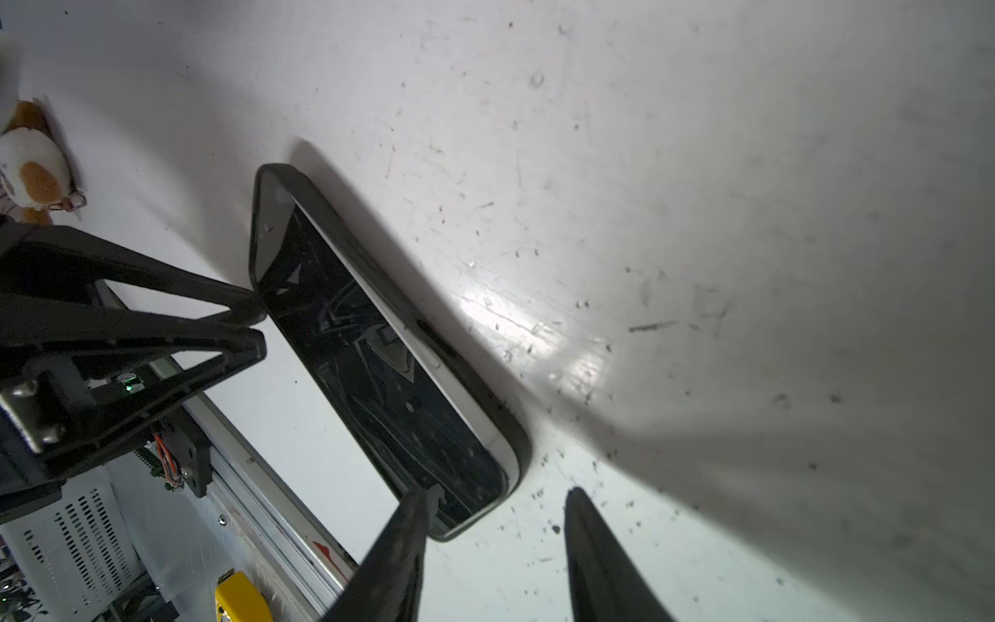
The gap from the gripper tips to the phone near (440, 439) is around 40 millimetres.
